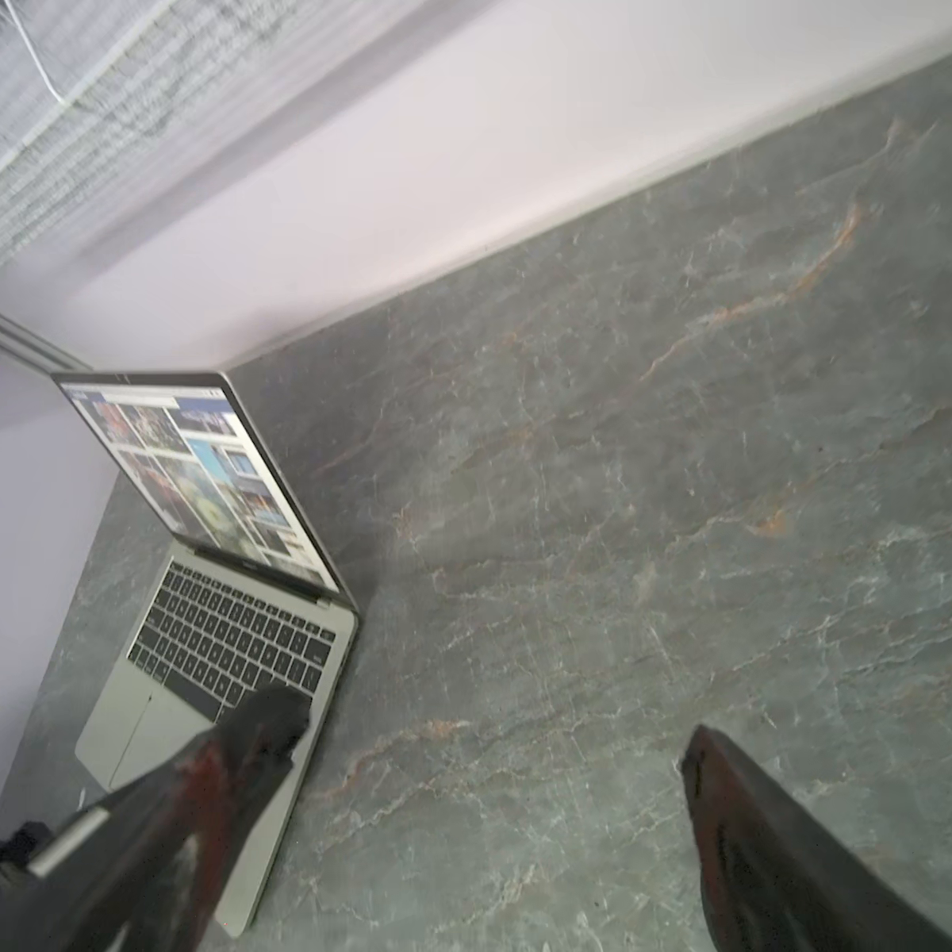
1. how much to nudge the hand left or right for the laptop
Left by 7.4 in.
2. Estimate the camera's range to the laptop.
About 19.3 in.
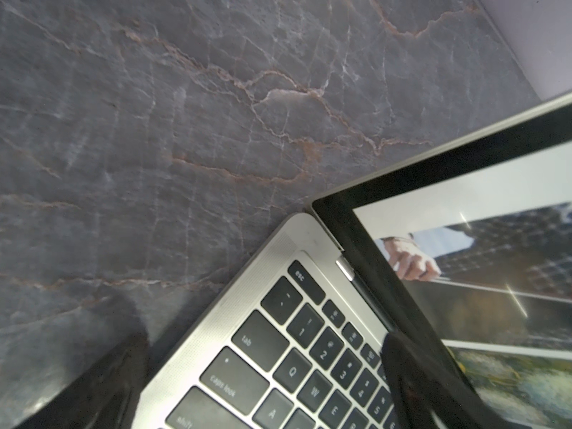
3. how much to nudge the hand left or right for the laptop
Right by 0.3 in.
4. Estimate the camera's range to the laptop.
About 4.3 in.
